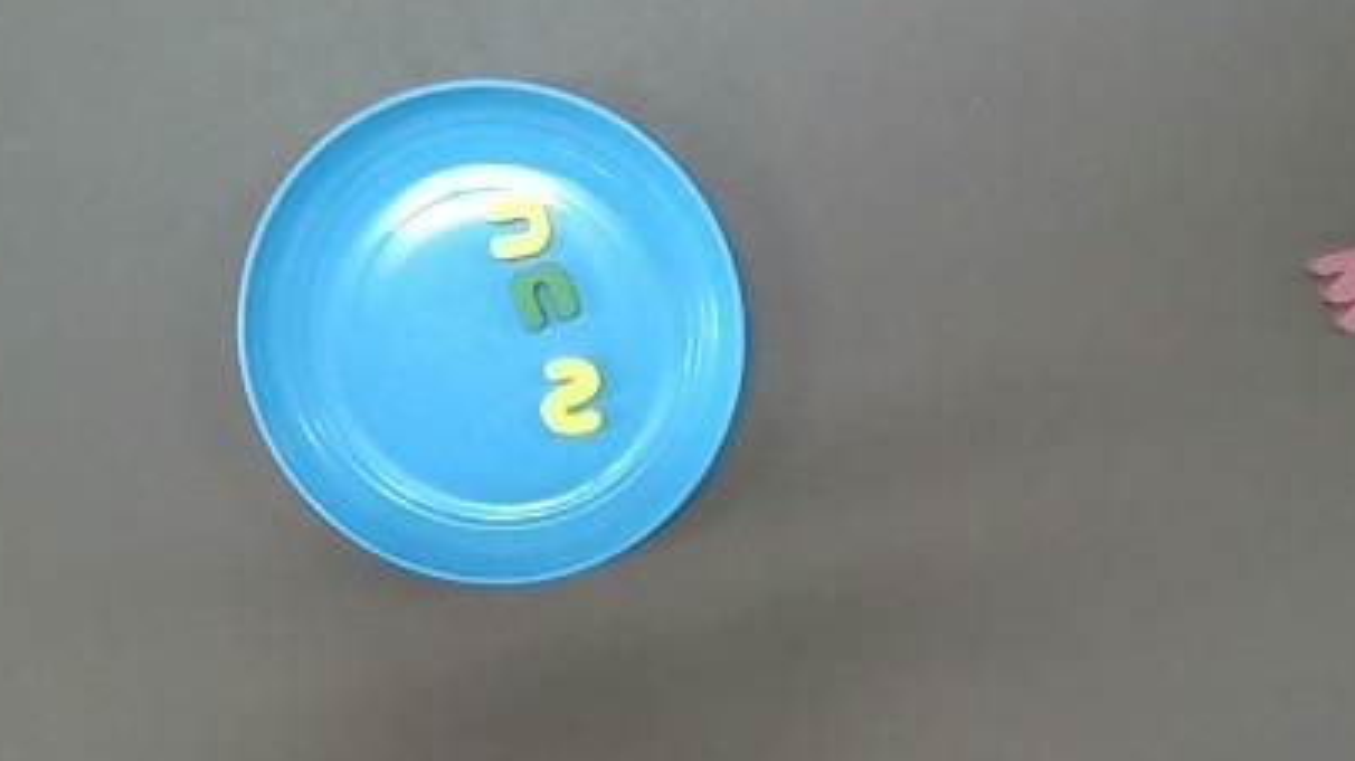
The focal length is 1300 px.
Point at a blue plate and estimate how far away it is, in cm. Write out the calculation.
Position in the image: (380, 367)
Opposite edges: (236, 333), (746, 333)
Apparent span = 746 - 236 = 510 px
Real span: about 19.9 cm
Distance = focal length * real span / apparent span = 1300 * 19.9 / 510 = 50.7 cm
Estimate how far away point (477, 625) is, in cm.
56.1
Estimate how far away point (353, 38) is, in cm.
50.2
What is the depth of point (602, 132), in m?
0.497
